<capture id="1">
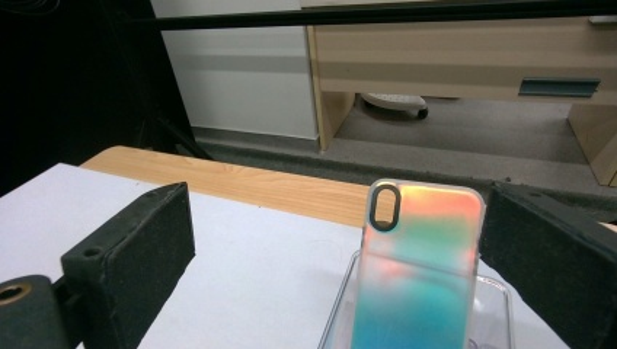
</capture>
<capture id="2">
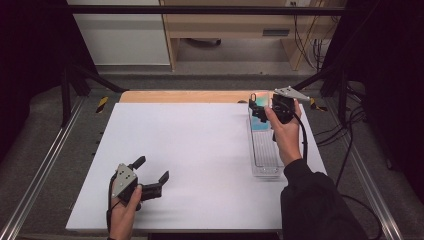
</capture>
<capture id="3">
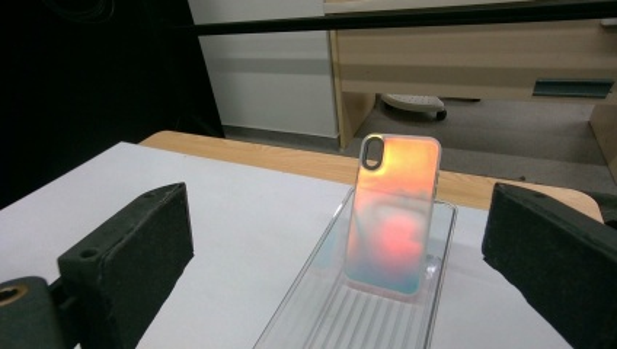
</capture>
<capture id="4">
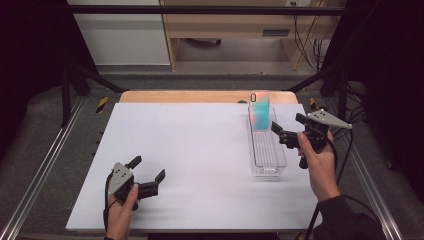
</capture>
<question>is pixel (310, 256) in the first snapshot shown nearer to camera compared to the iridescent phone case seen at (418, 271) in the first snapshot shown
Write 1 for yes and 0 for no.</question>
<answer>0</answer>
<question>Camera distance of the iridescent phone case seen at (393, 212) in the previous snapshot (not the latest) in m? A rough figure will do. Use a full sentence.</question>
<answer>The estimated depth of the iridescent phone case seen at (393, 212) in the previous snapshot (not the latest) from the camera is 0.29 m.</answer>
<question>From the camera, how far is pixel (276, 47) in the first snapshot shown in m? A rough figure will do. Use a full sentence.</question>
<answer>Along the camera's viewing axis, pixel (276, 47) in the first snapshot shown is 1.36 m out.</answer>
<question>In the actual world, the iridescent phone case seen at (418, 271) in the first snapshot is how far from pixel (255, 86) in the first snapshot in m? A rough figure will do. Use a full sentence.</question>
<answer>The distance of the iridescent phone case seen at (418, 271) in the first snapshot from pixel (255, 86) in the first snapshot is about 1.45 m.</answer>
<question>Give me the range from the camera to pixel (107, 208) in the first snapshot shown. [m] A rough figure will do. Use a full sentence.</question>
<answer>The photo places pixel (107, 208) in the first snapshot shown at a depth of 0.42 m.</answer>
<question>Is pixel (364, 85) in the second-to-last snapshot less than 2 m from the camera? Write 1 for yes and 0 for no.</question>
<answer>1</answer>
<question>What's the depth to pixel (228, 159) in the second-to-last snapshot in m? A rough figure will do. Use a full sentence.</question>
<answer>The camera is separated from pixel (228, 159) in the second-to-last snapshot by 0.59 m.</answer>
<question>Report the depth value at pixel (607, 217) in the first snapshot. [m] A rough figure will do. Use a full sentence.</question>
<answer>The scene depth at pixel (607, 217) in the first snapshot is 1.12 m.</answer>
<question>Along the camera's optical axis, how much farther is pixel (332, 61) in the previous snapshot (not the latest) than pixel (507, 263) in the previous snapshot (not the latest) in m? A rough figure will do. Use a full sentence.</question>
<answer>From the camera, pixel (332, 61) in the previous snapshot (not the latest) is more distant than pixel (507, 263) in the previous snapshot (not the latest) by 1.35 m.</answer>
